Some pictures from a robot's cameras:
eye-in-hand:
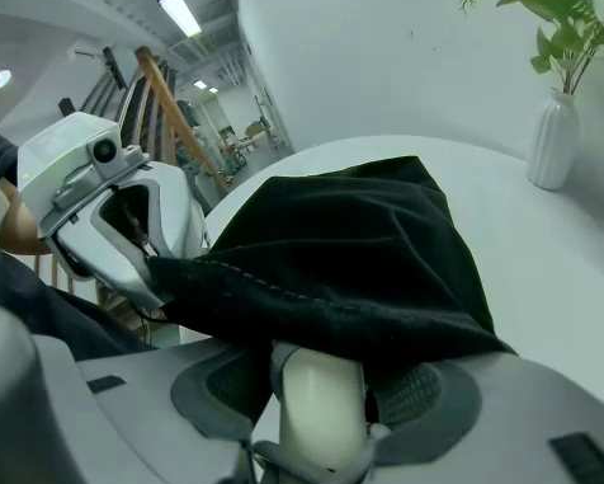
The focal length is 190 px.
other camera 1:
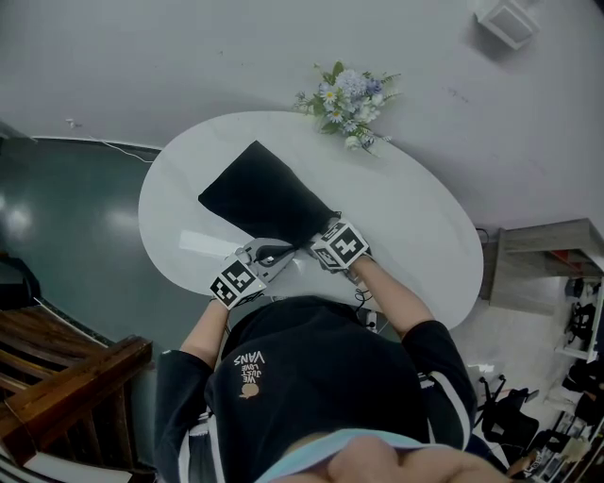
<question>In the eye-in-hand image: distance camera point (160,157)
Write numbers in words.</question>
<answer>one hundred fifty-eight centimetres</answer>
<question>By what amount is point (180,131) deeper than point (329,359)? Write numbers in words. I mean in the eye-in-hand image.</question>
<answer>two hundred three centimetres</answer>
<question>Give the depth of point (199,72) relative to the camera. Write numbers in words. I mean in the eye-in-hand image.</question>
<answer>two hundred eighty centimetres</answer>
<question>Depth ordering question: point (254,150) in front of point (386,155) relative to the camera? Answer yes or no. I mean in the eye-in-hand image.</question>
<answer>no</answer>
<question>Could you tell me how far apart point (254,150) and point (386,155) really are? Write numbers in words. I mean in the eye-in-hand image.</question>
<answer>three hundred ninety-nine centimetres</answer>
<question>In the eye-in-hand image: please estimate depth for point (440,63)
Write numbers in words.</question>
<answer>twenty-three centimetres</answer>
